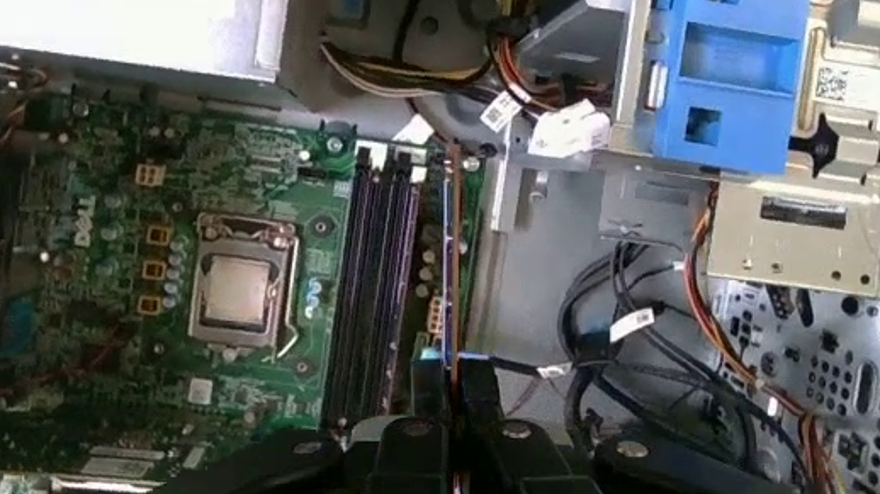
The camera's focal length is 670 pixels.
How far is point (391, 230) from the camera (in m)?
0.346
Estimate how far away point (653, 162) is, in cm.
22.1
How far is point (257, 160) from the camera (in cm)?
35.0
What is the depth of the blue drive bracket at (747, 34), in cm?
19.8
